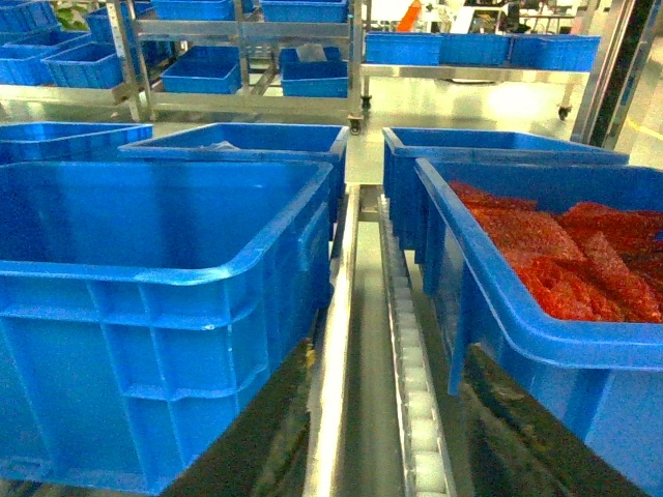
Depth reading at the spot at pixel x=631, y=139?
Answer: It's roughly 33.4in from the lens.
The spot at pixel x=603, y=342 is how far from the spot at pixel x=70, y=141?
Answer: Estimated: 31.5in.
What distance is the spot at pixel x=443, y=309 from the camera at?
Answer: Roughly 17.8in from the viewpoint.
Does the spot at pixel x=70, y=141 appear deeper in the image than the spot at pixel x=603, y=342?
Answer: Yes
